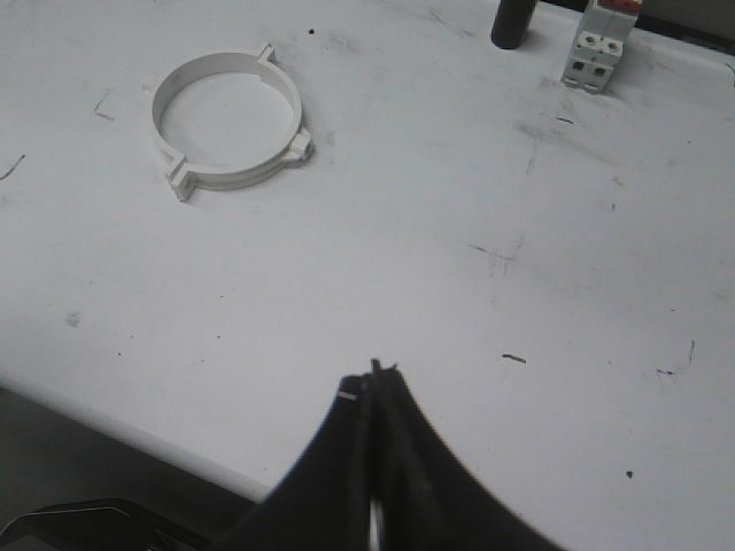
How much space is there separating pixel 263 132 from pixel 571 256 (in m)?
0.256

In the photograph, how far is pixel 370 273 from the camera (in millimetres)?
399

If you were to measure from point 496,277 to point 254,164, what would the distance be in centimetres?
19.4

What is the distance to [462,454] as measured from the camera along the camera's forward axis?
344mm

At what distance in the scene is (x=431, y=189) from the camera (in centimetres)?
43.5

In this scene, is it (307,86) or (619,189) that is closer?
(619,189)

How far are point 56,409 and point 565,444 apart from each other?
31.4cm

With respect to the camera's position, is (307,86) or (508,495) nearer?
(508,495)

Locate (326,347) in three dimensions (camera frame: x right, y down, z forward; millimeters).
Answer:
(-25, 56, 373)

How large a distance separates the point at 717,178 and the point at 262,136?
361 millimetres

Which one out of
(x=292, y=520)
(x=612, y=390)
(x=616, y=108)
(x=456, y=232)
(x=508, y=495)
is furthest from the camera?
(x=616, y=108)

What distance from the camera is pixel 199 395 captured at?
1.161 feet

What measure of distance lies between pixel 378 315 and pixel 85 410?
0.191 metres

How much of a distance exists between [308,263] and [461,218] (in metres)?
0.119

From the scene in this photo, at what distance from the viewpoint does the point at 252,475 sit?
33.3cm

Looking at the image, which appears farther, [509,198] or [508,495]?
[509,198]

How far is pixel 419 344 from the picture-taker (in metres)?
0.375

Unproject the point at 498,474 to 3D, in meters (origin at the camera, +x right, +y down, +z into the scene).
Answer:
(0.080, 0.127, 0.339)

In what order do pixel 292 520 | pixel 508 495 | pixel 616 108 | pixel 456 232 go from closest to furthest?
pixel 292 520 → pixel 508 495 → pixel 456 232 → pixel 616 108

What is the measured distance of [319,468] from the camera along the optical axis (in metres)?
0.079

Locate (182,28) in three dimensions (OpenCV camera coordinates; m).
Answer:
(-0.162, -0.208, 0.508)

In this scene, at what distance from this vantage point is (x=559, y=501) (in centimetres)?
33.3

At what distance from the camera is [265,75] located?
0.478 meters
